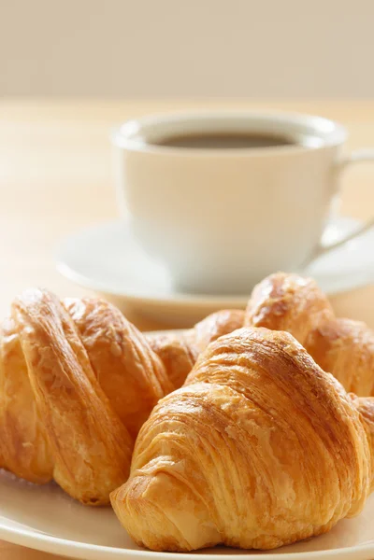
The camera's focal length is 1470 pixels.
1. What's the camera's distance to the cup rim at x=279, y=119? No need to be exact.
564 millimetres
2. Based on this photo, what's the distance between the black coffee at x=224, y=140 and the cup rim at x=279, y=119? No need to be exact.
22 millimetres
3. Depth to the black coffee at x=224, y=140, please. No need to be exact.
568 millimetres
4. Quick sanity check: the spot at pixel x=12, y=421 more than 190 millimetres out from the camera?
yes
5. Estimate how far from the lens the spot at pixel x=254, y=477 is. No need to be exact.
360 millimetres
